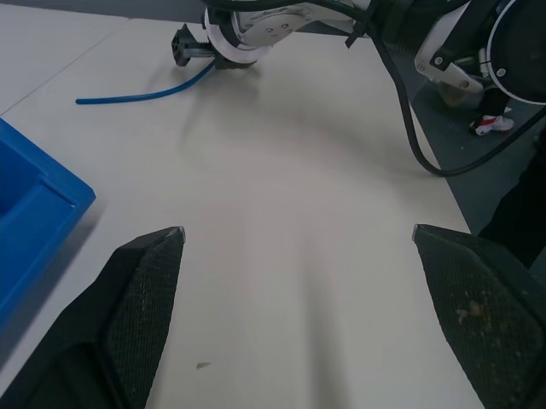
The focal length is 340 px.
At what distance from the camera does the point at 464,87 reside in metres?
0.25

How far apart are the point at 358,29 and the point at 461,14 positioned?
0.226ft

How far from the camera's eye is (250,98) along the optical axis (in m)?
0.40

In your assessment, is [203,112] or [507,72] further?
[203,112]

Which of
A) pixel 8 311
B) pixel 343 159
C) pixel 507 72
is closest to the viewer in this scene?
pixel 8 311

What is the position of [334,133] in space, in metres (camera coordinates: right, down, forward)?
(0.064, -0.076, 0.352)

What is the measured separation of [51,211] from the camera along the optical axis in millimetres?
183

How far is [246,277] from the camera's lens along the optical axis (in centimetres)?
22.1

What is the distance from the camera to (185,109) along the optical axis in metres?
0.37

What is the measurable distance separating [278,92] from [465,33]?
0.23 metres

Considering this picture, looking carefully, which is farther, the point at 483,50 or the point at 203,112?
the point at 203,112

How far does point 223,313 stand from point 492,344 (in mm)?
158

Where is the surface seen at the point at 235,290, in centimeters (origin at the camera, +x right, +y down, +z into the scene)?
(-2.4, 5.4, 21.4)

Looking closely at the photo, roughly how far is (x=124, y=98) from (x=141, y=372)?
36.3 cm

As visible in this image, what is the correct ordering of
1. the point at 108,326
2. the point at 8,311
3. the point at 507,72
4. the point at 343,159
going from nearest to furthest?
1. the point at 108,326
2. the point at 8,311
3. the point at 507,72
4. the point at 343,159

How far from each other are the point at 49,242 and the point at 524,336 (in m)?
0.20

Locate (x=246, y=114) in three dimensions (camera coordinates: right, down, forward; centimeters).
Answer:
(-2.9, -10.1, 37.1)

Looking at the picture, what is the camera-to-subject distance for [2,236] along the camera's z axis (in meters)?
0.16

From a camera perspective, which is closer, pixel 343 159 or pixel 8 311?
pixel 8 311

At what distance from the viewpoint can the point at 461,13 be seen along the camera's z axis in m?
0.22

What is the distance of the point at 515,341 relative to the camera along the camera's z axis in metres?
0.06

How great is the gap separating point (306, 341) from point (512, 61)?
22.2 centimetres

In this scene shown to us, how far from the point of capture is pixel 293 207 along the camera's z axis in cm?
27.2
